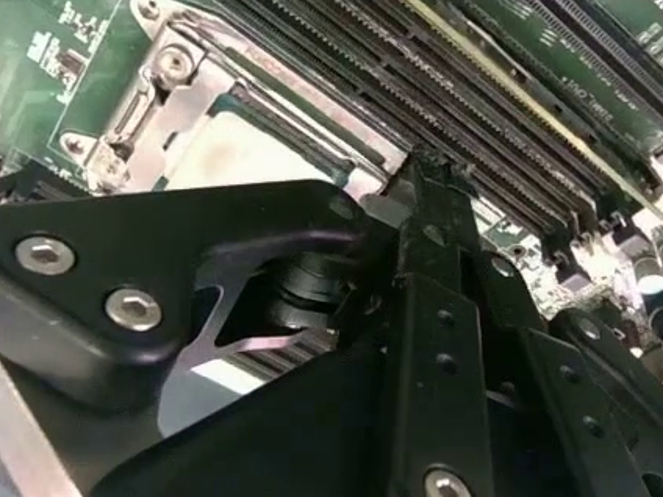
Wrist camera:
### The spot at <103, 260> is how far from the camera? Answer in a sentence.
That's 7.7 cm.

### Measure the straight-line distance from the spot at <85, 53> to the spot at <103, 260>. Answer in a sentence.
The distance is about 11.5 cm.

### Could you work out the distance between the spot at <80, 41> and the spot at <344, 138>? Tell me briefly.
Close to 7.4 cm.

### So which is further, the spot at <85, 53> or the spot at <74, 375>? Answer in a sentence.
The spot at <85, 53> is further away.

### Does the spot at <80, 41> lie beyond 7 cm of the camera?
yep

